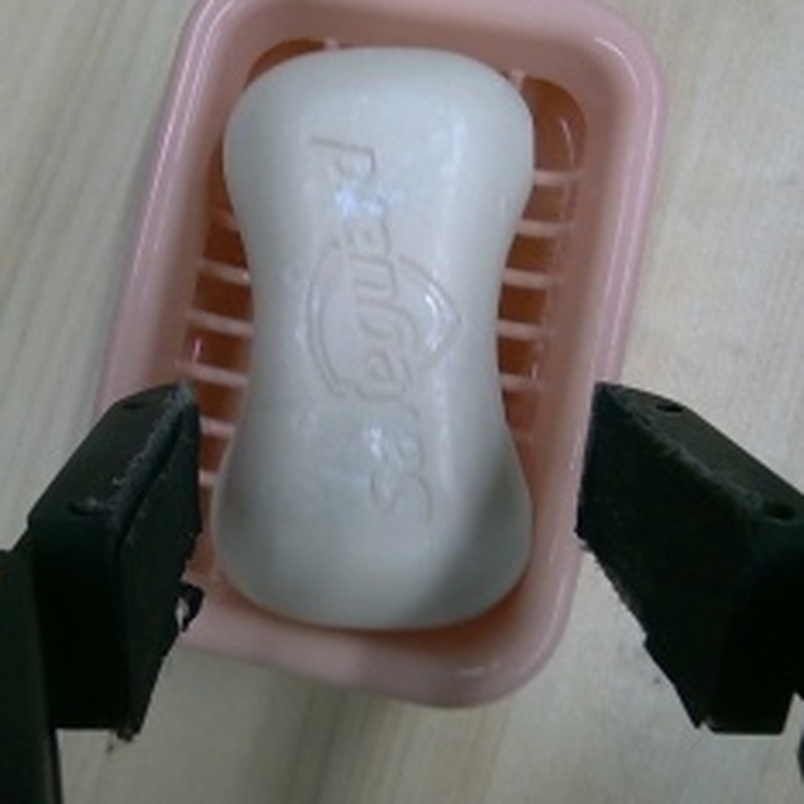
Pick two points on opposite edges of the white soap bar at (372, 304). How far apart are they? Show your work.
True size ≈ 8.9 cm
Opposite edges: (372, 49), (372, 627)
Apparent size = 627 − 49 = 578 px
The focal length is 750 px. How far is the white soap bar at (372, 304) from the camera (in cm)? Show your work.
Distance = focal length × true size / apparent size = 750 × 8.9 / 578 = 11.5 cm
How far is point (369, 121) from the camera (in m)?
0.111
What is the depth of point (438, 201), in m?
0.110
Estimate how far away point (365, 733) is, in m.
0.153
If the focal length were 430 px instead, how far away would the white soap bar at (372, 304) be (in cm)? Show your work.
Distance = focal length × true size / apparent size = 430 × 8.9 / 578 = 6.6 cm
